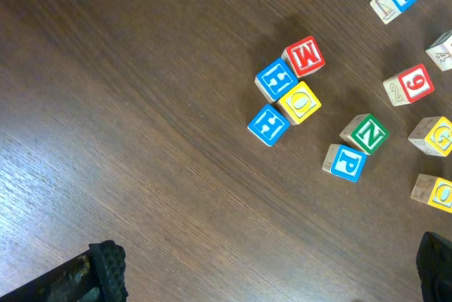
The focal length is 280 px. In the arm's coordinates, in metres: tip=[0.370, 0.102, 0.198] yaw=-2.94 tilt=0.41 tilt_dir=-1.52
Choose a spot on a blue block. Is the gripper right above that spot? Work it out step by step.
Blue block: pixel (270, 125)
Going straight down, the gripper lands at: (248, 178)
Gap right in the picture ≈ 0.021 m
Gap up in the picture ≈ 0.056 m
Picture right, in the arm's axes = (cos(yaw), sin(yaw)) = (cos(-2.94), sin(-2.94)) = (-0.980, -0.200)
Picture up, in the arm's axes = (-sin(yaw), cos(yaw)) = (0.200, -0.980)
Move = gap right × picture right + gap up × picture up = 0.021 × (-0.980, -0.200) + 0.056 × (0.200, -0.980) = (-0.009, -0.059) m
Goal = tip + move = (0.370, 0.102) + (-0.009, -0.059) = (0.361, 0.043) m
Length of the move = √((-0.009)² + (-0.059)²) = 0.060 m
Lined up (within 0.02 m)? 0.060 ≥ 0.02, so no
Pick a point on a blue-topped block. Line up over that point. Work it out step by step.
Blue-topped block: pixel (276, 80)
Going straight down, the gripper lands at: (248, 178)
Gap right in the picture ≈ 0.025 m
Gap up in the picture ≈ 0.098 m
Picture right, in the arm's axes = (cos(yaw), sin(yaw)) = (cos(-2.94), sin(-2.94)) = (-0.980, -0.200)
Picture up, in the arm's axes = (-sin(yaw), cos(yaw)) = (0.200, -0.980)
Move = gap right × picture right + gap up × picture up = 0.025 × (-0.980, -0.200) + 0.098 × (0.200, -0.980) = (-0.005, -0.101) m
Goal = tip + move = (0.370, 0.102) + (-0.005, -0.101) = (0.365, 0.001) m
Length of the move = √((-0.005)² + (-0.101)²) = 0.101 m
Lined up before the move (within 0.02 m)? 0.101 ≥ 0.02, so no
